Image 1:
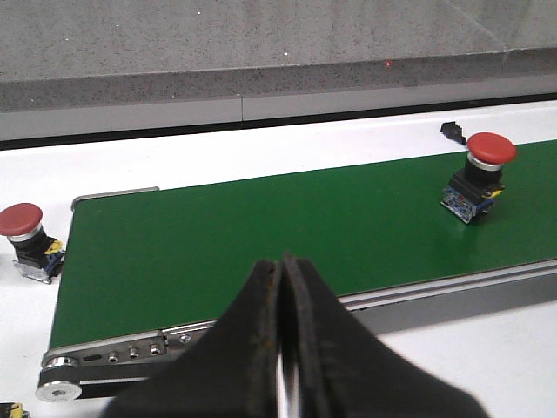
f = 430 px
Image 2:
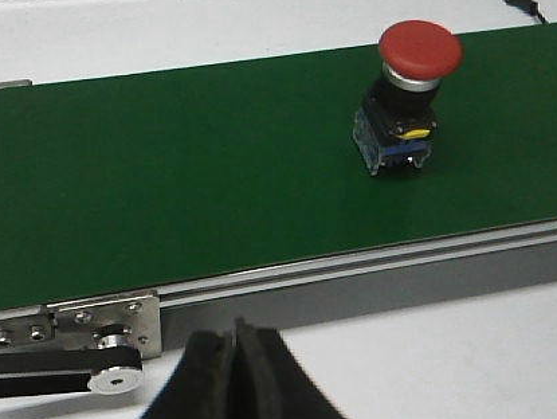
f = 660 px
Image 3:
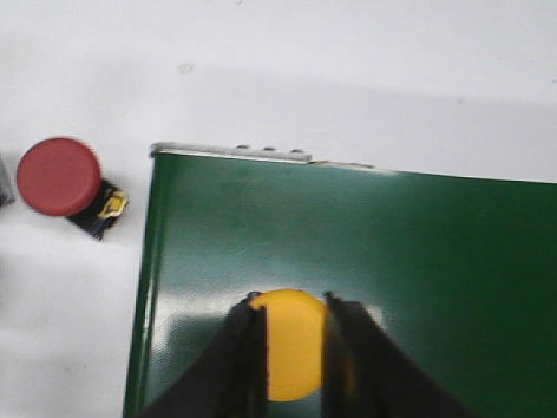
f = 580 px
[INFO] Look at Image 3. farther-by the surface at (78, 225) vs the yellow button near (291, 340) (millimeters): 184
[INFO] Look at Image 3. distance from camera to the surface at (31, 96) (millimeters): 356
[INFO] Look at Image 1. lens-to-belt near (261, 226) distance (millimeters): 382
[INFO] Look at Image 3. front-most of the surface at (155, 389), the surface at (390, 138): surface at (155, 389)
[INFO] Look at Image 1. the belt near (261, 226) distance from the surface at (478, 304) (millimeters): 214
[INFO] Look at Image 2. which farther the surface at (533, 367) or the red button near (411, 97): surface at (533, 367)
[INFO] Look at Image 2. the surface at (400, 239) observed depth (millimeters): 336
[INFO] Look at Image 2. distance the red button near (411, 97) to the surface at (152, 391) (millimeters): 203
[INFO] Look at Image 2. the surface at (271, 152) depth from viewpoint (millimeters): 367
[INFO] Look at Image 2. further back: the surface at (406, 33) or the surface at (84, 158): surface at (84, 158)
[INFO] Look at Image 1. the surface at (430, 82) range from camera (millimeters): 606
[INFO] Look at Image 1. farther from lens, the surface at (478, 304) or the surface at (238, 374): surface at (478, 304)
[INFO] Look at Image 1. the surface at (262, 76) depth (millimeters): 551
